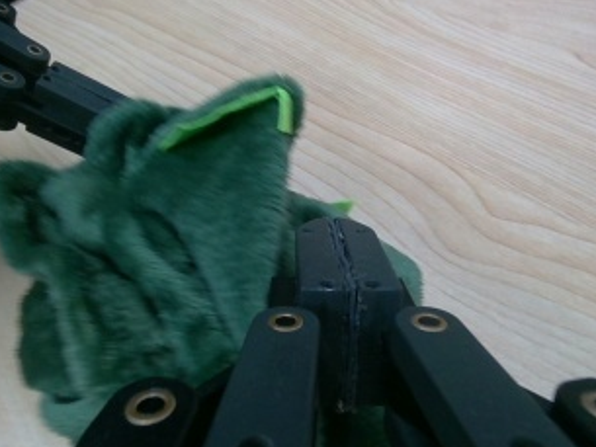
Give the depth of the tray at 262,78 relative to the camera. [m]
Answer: not in frame
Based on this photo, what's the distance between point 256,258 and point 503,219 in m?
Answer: 0.115
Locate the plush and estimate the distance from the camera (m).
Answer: 147,248, 0.138 m
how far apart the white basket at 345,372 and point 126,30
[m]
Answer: not in view
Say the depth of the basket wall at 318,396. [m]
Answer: not visible
